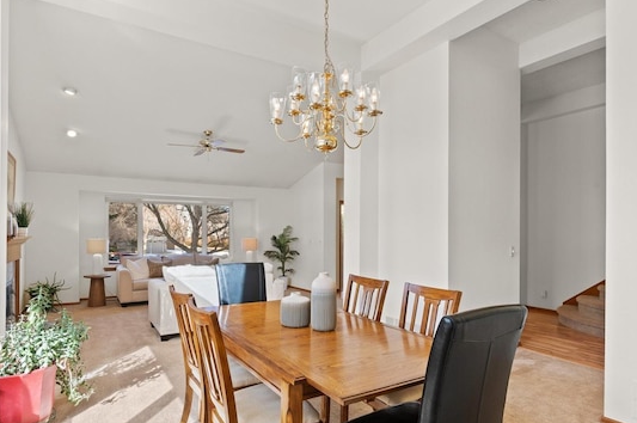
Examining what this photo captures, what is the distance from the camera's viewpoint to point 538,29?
4.02 meters

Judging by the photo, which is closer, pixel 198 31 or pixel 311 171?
pixel 198 31

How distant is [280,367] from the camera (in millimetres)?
1455

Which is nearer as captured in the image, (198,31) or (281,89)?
(198,31)

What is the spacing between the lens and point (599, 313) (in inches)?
176

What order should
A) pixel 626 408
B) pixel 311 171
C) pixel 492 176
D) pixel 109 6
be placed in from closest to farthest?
1. pixel 626 408
2. pixel 109 6
3. pixel 492 176
4. pixel 311 171

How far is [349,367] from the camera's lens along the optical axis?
147cm

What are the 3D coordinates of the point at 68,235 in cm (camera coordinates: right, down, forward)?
(-437, 43, 642)

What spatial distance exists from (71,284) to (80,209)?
143 cm

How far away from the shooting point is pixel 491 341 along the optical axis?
1166 mm

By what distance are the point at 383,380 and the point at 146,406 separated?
1.96 m

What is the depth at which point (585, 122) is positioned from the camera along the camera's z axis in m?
5.46

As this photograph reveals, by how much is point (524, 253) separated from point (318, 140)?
4.91 meters

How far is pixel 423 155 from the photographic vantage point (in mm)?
3875

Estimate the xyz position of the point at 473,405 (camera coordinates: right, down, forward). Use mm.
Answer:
(493, 620, 1198)

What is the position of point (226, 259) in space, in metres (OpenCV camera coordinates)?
(-2.10, 1.11, 8.50)

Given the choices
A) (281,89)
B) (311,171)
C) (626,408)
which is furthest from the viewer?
(311,171)

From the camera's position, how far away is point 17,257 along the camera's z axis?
4.05m

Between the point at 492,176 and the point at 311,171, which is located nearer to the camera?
the point at 492,176

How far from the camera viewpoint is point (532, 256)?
19.5 feet

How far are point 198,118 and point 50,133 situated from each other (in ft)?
6.91

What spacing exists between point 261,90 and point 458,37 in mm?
2542

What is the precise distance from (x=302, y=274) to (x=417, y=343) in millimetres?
6495
